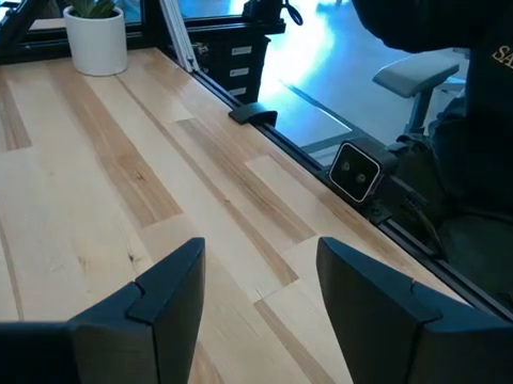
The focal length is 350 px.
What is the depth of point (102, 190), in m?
0.317
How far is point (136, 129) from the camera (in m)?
0.398
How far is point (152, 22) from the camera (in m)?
0.568
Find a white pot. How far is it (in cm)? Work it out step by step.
Position in the image: (95, 33)
Endpoints: (69, 42), (125, 38)
Size in the image = √((125 - 69)² + (42 - 38)²) = 56 px
True size ≈ 7.5 cm
Distance from the camera = focal length × true size / size in the image = 350 × 7.5 / 56 = 46.9 cm
